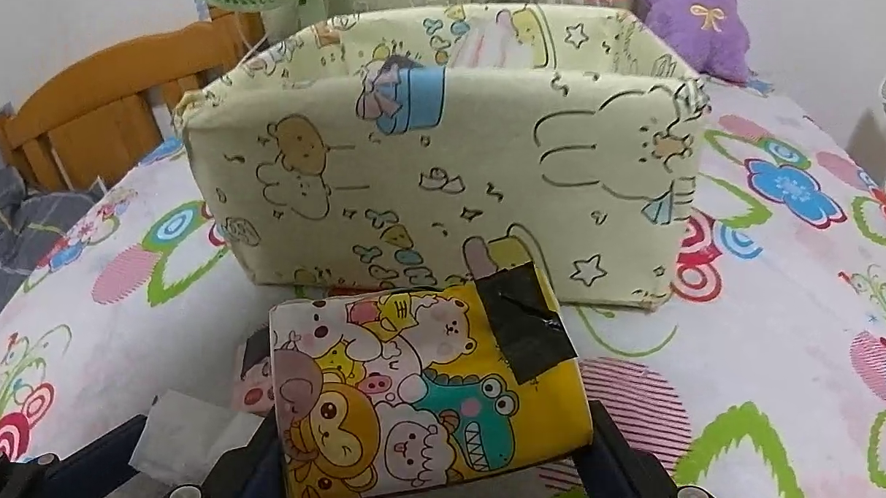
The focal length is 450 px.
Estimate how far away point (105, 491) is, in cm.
11.2
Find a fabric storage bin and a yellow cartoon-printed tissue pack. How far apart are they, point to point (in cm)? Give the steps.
Fabric storage bin: at (443, 171), depth ≈ 14.4 cm
Yellow cartoon-printed tissue pack: at (420, 397), depth ≈ 10.0 cm
Difference in the image plane ≈ 6.4 cm
Depth difference = 14.4 − 10.0 = 4.4 cm
Distance = √(difference in the image plane² + depth difference²) = √(6.4² + 4.4²) = 7.8 cm
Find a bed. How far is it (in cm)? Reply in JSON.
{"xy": [808, 375], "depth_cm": 13.7}
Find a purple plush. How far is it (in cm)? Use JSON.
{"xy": [692, 3], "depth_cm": 37.0}
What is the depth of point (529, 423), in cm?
9.8
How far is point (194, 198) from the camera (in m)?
0.301
